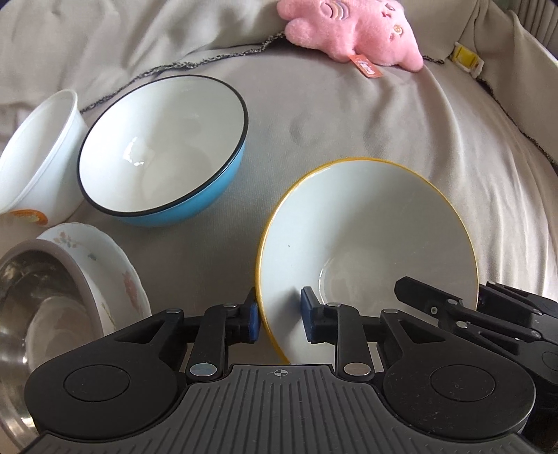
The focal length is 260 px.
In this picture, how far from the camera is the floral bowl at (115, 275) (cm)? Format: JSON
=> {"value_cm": 17.2}
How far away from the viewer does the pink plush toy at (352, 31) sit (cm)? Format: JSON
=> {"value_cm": 29.4}
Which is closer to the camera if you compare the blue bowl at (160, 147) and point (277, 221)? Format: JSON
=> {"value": "point (277, 221)"}
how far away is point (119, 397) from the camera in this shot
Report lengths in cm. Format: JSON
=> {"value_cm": 4.4}
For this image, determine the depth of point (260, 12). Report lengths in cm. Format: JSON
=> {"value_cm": 29.9}
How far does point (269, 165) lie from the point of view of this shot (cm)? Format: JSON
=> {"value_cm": 24.2}
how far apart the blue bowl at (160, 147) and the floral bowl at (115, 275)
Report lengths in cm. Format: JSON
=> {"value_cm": 13.1}
